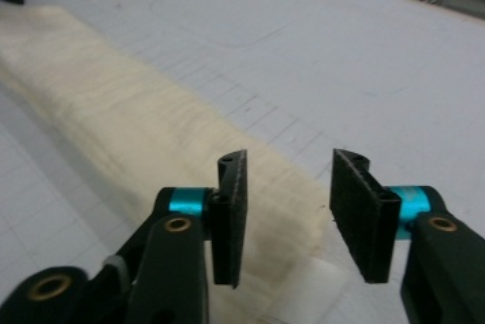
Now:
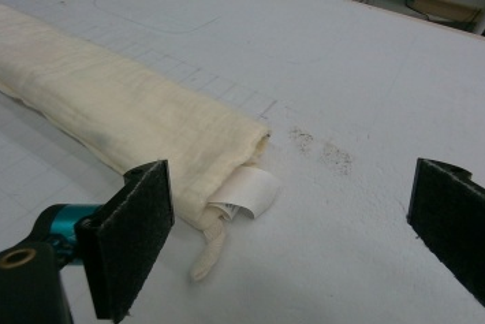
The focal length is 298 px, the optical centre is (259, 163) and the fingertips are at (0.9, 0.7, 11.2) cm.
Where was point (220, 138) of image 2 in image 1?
[278, 210]
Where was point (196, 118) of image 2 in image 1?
[249, 176]
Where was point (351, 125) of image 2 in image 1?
[443, 191]
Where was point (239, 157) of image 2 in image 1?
[302, 247]
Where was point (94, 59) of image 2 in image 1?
[140, 85]
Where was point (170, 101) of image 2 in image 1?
[219, 149]
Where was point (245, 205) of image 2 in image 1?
out of view
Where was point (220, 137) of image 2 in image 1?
[278, 208]
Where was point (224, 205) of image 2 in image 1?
[276, 318]
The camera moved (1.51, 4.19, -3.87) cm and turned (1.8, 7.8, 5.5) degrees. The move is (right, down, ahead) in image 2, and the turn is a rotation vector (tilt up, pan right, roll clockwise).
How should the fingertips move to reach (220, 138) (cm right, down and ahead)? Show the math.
Match in image 1: (278, 210)
Lens distortion: small
With the camera's turn undone = (278, 210) rotated by (-1.8, -7.8, -5.5) degrees = (242, 220)
Parallax in y = 220 − 138 = 82 px
Pixels from centre = 220 − 163 = 57 px
Depth = (focal length × move down − pixels from centre × move ahead) ÷ parallax = (298 × 4.19 − 57 × (-3.87)) ÷ 82 = (1248.62 − (-220.59)) ÷ 82 = 1469.21 ÷ 82 = 17.9 cm
Right of the camera = (x − centre x) × depth ÷ focal length = (220 − 259) × 17.9 ÷ 298 = -2.3 cm
Down from the camera = (y − centre y) × depth ÷ focal length = (138 − 163) × 17.9 ÷ 298 = -1.5 cm
From the fingertips = (right, down, depth) − fingertips = (-2.3, -1.5, 17.9) − (0.9, 0.7, 11.2) = (-3.2, -2.2, 6.7) cm
Between the fingers? no
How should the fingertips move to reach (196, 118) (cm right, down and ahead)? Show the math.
Match in image 1: (249, 176)
Lens distortion: small
With the camera's turn undone = (249, 176) rotated by (-1.8, -7.8, -5.5) degrees = (210, 189)
Parallax in y = 189 − 118 = 71 px
Pixels from centre = 189 − 163 = 26 px
Depth = (focal length × move down − pixels from centre × move ahead) ÷ parallax = (298 × 4.19 − 26 × (-3.87)) ÷ 71 = (1248.62 − (-100.62)) ÷ 71 = 1349.24 ÷ 71 = 19.0 cm
Right of the camera = (x − centre x) × depth ÷ focal length = (196 − 259) × 19.0 ÷ 298 = -4.0 cm
Down from the camera = (y − centre y) × depth ÷ focal length = (118 − 163) × 19.0 ÷ 298 = -2.9 cm
From the fingertips = (right, down, depth) − fingertips = (-4.0, -2.9, 19.0) − (0.9, 0.7, 11.2) = (-4.9, -3.6, 7.8) cm
Between the fingers? no
